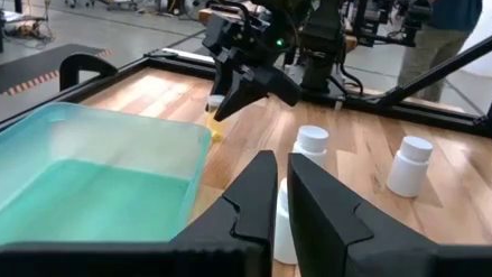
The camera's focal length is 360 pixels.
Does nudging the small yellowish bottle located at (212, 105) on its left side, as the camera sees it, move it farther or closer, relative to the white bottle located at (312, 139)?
closer

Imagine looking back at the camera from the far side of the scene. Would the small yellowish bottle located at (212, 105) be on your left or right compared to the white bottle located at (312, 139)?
right

